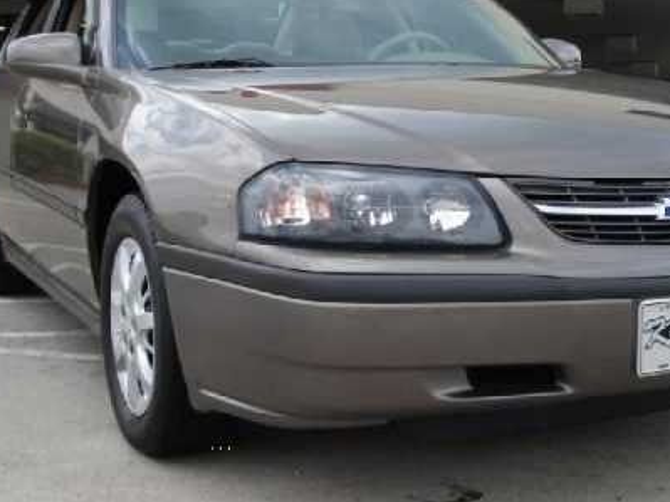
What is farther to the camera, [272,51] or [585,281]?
[272,51]

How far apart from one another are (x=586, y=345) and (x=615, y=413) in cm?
26

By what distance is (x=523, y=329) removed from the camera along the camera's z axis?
8.38 ft

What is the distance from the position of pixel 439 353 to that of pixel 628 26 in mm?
24464

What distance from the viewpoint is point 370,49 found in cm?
386

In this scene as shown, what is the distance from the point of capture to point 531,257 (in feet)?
8.51

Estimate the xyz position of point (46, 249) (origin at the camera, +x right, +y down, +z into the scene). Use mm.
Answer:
(-1066, -6, 4429)

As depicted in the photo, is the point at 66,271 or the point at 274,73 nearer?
the point at 274,73

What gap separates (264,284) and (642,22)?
2396 cm

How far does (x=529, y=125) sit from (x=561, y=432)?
105 centimetres

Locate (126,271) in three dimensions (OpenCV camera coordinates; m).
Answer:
(-0.58, 0.06, 3.35)

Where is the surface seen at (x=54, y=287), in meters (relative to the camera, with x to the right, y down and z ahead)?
(-1.04, 0.14, 4.45)

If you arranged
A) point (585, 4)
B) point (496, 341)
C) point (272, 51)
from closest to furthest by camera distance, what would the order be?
1. point (496, 341)
2. point (272, 51)
3. point (585, 4)

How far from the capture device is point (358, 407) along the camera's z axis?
259cm

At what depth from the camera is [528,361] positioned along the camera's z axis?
2.58 meters

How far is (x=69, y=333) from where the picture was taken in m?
5.08

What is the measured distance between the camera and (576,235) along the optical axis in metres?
2.67

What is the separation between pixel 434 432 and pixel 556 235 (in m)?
0.53

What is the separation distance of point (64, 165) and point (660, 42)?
26973mm

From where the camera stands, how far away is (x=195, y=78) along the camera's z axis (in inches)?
134

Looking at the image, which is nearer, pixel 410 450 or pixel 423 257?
pixel 423 257

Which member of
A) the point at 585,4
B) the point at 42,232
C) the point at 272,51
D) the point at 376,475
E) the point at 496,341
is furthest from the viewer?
the point at 585,4

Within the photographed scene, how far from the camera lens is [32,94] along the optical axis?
451 cm
